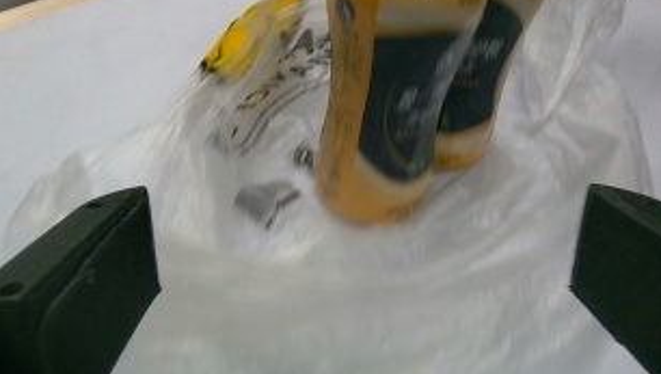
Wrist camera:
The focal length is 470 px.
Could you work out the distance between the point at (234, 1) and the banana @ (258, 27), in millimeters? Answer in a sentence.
The point at (234, 1) and the banana @ (258, 27) sit about 142 mm from each other.

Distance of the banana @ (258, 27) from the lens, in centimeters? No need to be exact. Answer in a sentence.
The distance from the camera to the banana @ (258, 27) is 29 cm.

